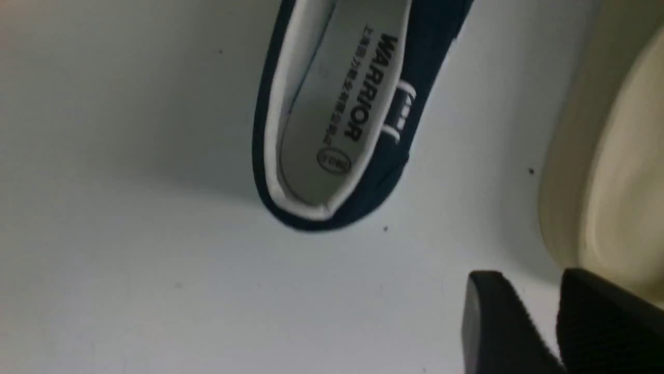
### depth from camera for the spot at [37, 87]
Use m.
0.287 metres

### depth of the spot at [47, 323]
Use m.
0.290 metres

### Along the viewing direction, how far away is the spot at [548, 72] in m?
0.241 metres

### Using depth, how far is the spot at [310, 352] from the spot at [385, 264] in m?
0.067 metres

